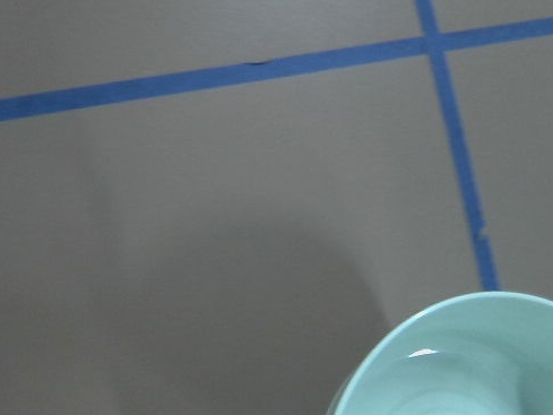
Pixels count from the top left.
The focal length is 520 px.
- Guess how far the spot at pixel [425, 25] is from the lens. Round it.
- Roughly 28 cm.
- Determine whether the spot at pixel [173, 101] or the spot at pixel [498, 22] is closer to the camera.
- Pretty sure it's the spot at pixel [173, 101].
- In three-dimensional space, how far apart are the spot at pixel [112, 200] and the spot at pixel [498, 22]? Round it.
- Roughly 22 cm.
